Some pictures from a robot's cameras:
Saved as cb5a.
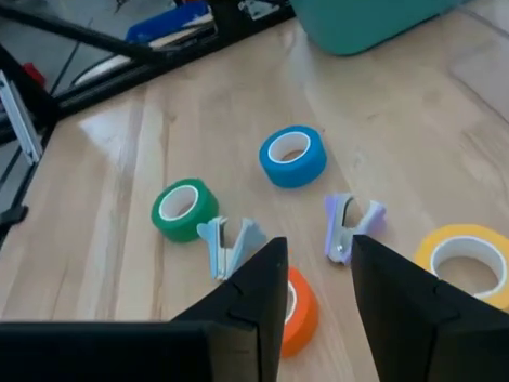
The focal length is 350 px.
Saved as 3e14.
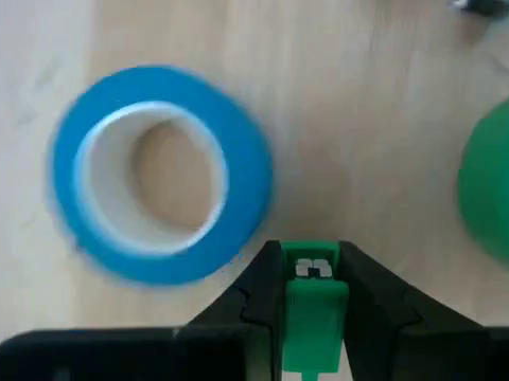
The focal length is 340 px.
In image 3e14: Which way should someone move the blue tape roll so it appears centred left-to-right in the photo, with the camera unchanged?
Right

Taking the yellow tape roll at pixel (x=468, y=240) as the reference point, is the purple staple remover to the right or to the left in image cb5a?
Left

